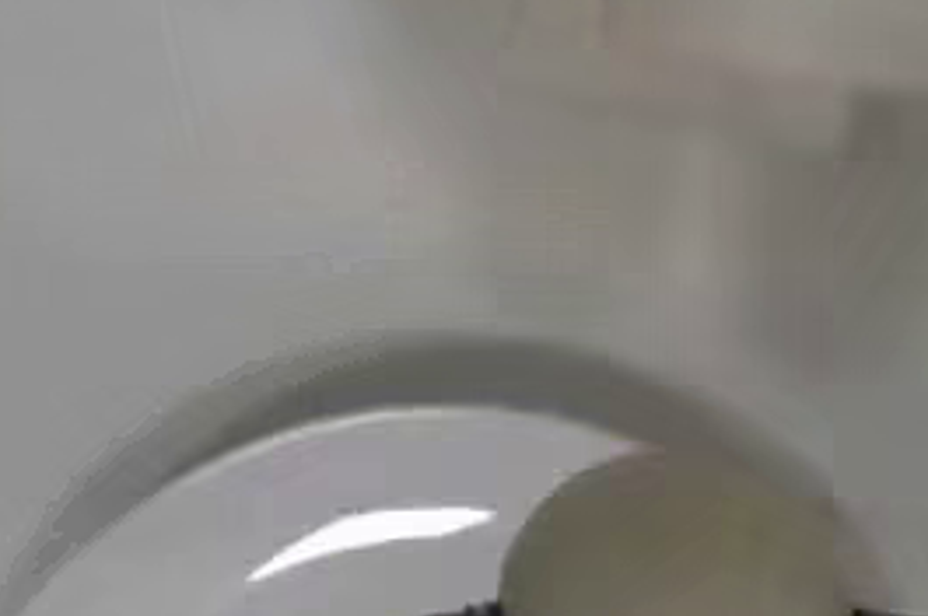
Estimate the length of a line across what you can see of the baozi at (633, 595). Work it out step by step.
Actual size ≈ 6.8 cm
Edges: (499, 595), (849, 595)
Apparent size = 849 − 499 = 350 px
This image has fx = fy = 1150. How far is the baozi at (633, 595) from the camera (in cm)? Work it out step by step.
Distance from the camera = focal length × actual size / apparent size = 1150 × 6.8 / 350 = 22.3 cm
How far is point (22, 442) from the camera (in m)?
0.369
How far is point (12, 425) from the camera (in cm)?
36.9
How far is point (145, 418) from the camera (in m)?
0.375
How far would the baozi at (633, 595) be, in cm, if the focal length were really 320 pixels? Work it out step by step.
Distance from the camera = focal length × actual size / apparent size = 320 × 6.8 / 350 = 6.2 cm
